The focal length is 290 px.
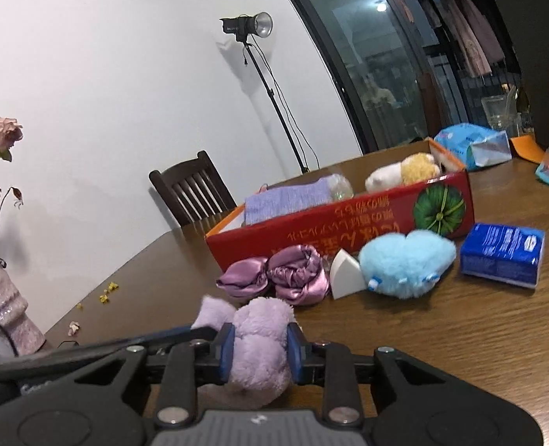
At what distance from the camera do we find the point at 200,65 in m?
1.523

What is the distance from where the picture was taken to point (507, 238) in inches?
7.16

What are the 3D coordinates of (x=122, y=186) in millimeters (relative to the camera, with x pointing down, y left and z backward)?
(-144, 528, -925)

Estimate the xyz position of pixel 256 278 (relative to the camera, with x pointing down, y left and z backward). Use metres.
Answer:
(0.057, 0.018, -0.294)

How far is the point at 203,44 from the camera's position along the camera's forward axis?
5.246 feet

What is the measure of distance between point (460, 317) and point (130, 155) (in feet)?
3.599

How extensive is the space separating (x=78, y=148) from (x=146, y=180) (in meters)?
0.308

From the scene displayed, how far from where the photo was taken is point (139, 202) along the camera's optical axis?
97.6 cm

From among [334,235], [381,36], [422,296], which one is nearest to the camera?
[422,296]

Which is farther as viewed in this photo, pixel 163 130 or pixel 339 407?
pixel 163 130

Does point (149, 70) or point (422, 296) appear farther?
point (149, 70)

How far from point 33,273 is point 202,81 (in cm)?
134.3

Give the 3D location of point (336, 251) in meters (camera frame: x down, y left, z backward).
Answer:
(0.031, -0.069, -0.315)

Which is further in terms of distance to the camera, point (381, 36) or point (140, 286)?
point (381, 36)

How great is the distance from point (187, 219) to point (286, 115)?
1.139 metres

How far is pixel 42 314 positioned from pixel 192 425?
0.821m

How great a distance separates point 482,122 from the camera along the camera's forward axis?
103.02 inches

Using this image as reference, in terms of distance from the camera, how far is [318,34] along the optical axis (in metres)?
1.655

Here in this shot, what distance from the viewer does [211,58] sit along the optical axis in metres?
1.642

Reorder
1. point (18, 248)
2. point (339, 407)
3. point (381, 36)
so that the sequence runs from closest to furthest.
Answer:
point (339, 407) → point (18, 248) → point (381, 36)

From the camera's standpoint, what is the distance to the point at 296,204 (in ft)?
1.395

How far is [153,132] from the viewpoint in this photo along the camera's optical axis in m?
1.110

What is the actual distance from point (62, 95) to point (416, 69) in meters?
1.959
